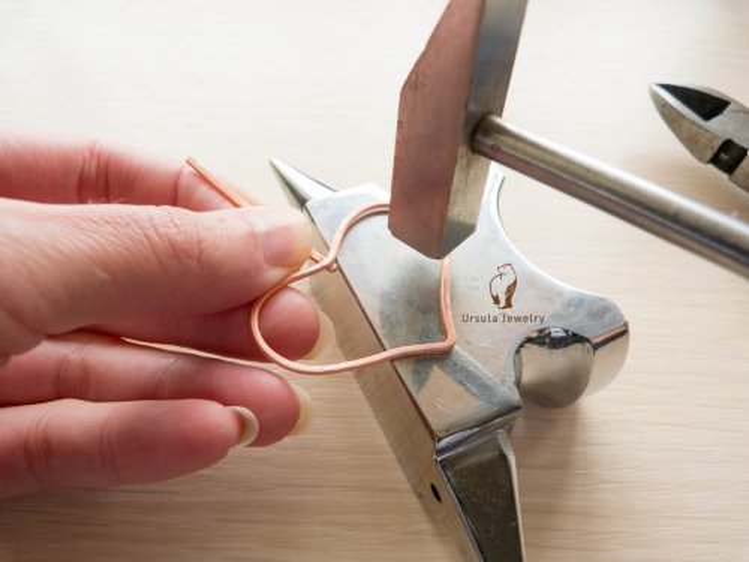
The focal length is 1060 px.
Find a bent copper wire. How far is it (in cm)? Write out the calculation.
Pixel: (330, 266)
Edges: (186, 161), (447, 352)
Apparent size = sqrt((447 - 186)^2 + (352 - 161)^2) = 323 px
Physical size: about 6.3 cm
Distance from the camera = focal length * physical size / apparent size = 1060 * 6.3 / 323 = 20.7 cm
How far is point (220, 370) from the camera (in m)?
0.209
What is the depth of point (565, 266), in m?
0.244
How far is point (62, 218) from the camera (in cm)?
18.1
